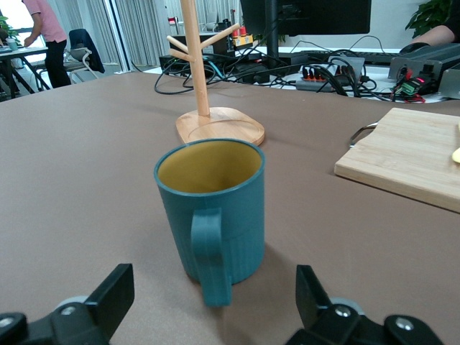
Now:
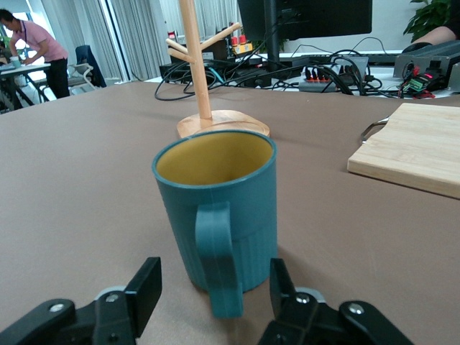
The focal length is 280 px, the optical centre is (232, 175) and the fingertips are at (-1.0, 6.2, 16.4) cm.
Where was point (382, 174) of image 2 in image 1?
[365, 178]
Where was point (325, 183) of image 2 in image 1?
[312, 185]
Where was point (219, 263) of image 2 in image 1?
[210, 260]
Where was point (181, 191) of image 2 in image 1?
[179, 197]
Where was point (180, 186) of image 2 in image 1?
[179, 193]
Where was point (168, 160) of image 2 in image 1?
[168, 166]
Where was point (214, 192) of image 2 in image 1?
[208, 200]
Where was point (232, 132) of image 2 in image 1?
[226, 141]
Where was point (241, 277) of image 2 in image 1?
[231, 271]
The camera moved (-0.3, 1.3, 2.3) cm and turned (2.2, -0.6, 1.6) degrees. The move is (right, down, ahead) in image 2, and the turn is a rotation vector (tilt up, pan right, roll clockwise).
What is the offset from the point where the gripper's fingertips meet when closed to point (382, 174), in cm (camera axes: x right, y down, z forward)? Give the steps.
Match in image 1: (365, 178)
Lens distortion: small
Corrected for the turn = (365, 178) rotated by (-2.2, 0.6, -1.6) degrees = (369, 185)
Parallax in x = 369 - 382 = -13 px
Pixels from centre = 369 - 232 = 137 px
Depth = (focal length * move right - pixels from centre * move ahead) / parallax = (280 * (-0.3) - 137 * 2.3) / (-13) = (-84 - 315.1) / (-13) = -399.1 / (-13) = 30.7 cm
Right of the camera: about 16.7 cm
Down from the camera: about -0.1 cm
Offset = (right, down, depth) - fingertips = (16.7, -0.1, 30.7) - (-1.0, 6.2, 16.4) = (17.7, -6.3, 14.3) cm
Would closing now pinch that exact spot? no
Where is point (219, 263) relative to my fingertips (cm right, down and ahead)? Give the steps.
Match in image 1: (210, 260)
Lens distortion: small
Corrected for the turn = (210, 260) rotated by (-2.2, 0.6, -1.6) degrees = (215, 272)
Parallax in y = 272 - 263 = 9 px, too small to triangulate
Depth by eye: about 14.2 cm
Right of the camera = (x - centre x) * depth / focal length = (219 - 232) * 14.2 / 280 = -0.7 cm
Down from the camera = (y - centre y) * depth / focal length = (263 - 175) * 14.2 / 280 = 4.5 cm
Offset = (right, down, depth) - fingertips = (-0.7, 4.5, 14.2) - (-1.0, 6.2, 16.4) = (0.3, -1.7, -2.2) cm
Would closing now pinch that exact spot? no
